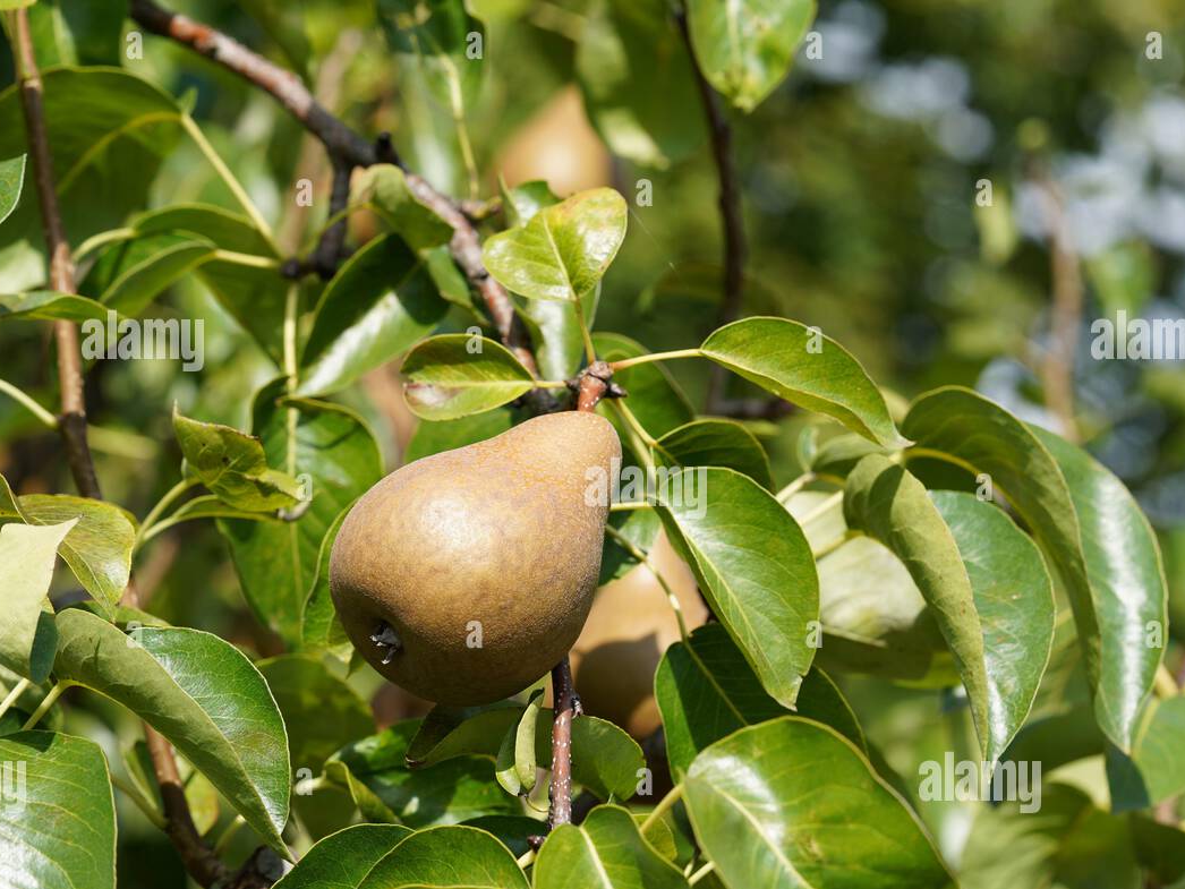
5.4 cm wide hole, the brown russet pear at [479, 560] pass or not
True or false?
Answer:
False
